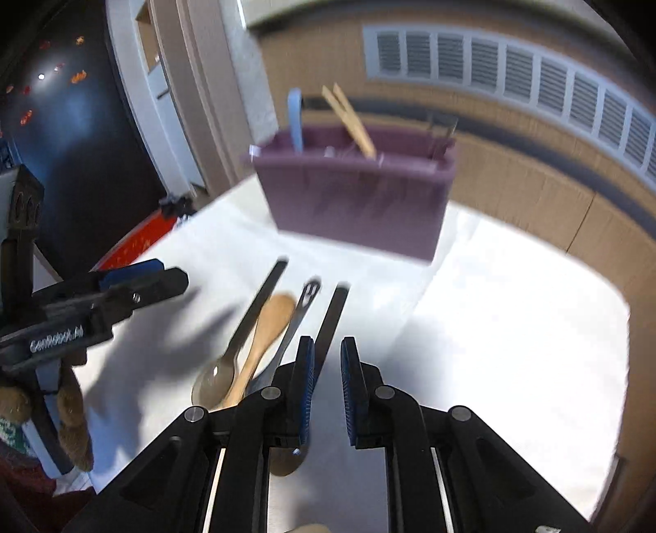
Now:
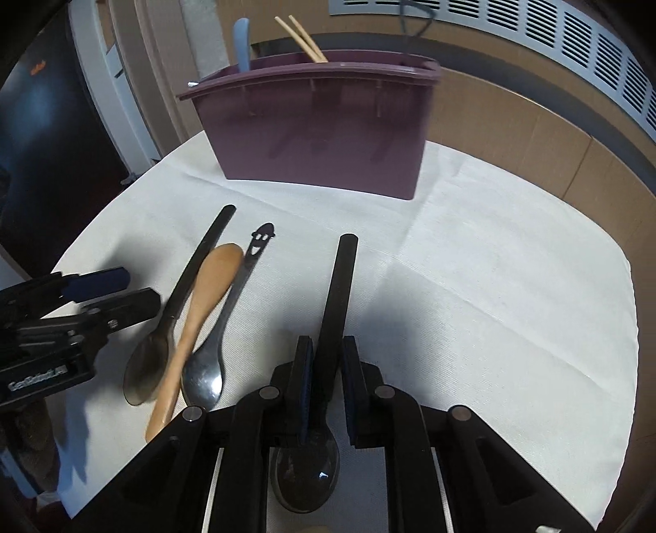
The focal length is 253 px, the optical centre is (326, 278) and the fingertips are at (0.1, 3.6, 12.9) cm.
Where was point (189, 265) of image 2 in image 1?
[252, 305]
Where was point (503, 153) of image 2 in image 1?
[515, 209]
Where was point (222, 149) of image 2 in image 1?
[277, 207]
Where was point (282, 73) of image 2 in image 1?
[334, 165]
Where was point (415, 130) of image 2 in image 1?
[436, 212]
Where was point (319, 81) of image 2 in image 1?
[362, 172]
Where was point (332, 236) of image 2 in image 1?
[366, 292]
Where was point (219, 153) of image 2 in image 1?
[274, 210]
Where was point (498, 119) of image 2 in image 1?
[510, 182]
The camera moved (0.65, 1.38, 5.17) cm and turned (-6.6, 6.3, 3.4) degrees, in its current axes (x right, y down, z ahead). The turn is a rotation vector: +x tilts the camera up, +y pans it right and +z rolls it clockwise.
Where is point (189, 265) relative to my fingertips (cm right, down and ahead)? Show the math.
Same point in image 1: (252, 305)
Lens distortion: too large to triangulate
Estimated depth ≈ 15.9 cm
Right of the camera ≈ -9.6 cm
Down from the camera ≈ -0.9 cm
Offset = (right, down, depth) − fingertips = (-9.6, -0.9, 15.9) − (0.1, 3.6, 12.9) = (-9.7, -4.5, 3.0) cm
If I closed now, would that point be between the fingertips? no
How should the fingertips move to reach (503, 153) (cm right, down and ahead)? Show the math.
Same point in image 1: (515, 209)
Lens distortion: too large to triangulate
Estimated depth ≈ 19.9 cm
Right of the camera ≈ 19.2 cm
Down from the camera ≈ -13.5 cm
Offset = (right, down, depth) − fingertips = (19.2, -13.5, 19.9) − (0.1, 3.6, 12.9) = (19.1, -17.1, 7.0) cm
If I closed now, would that point be between the fingertips? no
